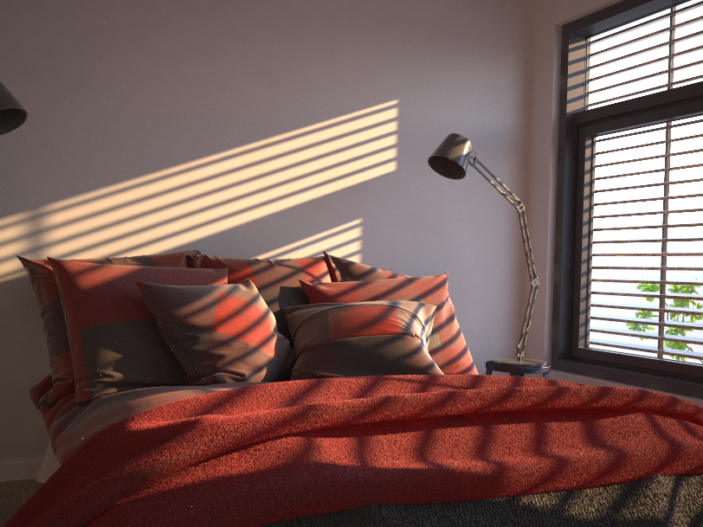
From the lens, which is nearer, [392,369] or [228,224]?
[392,369]

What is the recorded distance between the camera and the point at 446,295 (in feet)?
11.6

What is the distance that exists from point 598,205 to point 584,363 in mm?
872

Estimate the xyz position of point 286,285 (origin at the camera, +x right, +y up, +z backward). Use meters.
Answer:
(-0.29, -0.10, -3.45)

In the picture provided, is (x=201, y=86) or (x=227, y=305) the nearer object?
(x=227, y=305)

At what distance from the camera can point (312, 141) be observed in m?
3.92

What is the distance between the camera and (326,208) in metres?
3.95

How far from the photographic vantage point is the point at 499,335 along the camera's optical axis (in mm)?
4414

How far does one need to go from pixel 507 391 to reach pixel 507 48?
9.56 ft

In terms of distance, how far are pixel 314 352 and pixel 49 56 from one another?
1777 mm

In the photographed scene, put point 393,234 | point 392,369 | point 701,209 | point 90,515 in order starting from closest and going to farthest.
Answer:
point 90,515 < point 392,369 < point 701,209 < point 393,234

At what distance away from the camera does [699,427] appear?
2.24 meters

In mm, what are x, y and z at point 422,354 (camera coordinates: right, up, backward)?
(269, -346, -2901)

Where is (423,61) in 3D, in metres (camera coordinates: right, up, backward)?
(0.39, 1.09, -4.19)

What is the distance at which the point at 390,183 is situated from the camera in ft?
13.5

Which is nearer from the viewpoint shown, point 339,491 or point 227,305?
point 339,491

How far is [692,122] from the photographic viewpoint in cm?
366

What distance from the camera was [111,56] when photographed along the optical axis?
351cm

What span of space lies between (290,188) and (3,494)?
6.19 ft

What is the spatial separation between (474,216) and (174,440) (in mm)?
2956

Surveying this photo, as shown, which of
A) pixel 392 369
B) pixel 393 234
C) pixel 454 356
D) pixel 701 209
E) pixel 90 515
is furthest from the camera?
pixel 393 234

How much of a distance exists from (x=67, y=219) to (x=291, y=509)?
7.65ft

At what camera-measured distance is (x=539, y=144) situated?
441 cm
